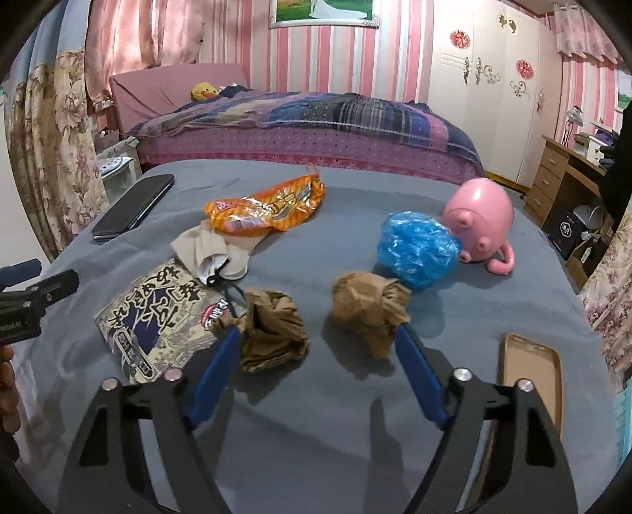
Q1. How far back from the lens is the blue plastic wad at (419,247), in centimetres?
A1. 16.1 centimetres.

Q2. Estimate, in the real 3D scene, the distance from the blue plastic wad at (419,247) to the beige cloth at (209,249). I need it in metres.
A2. 0.157 metres.

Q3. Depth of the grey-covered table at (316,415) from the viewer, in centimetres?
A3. 11.3 centimetres.

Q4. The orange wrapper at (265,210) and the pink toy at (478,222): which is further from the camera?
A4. The orange wrapper.

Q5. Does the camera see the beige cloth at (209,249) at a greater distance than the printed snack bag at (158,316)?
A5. Yes.

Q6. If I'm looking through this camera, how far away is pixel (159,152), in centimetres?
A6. 121.2 centimetres.

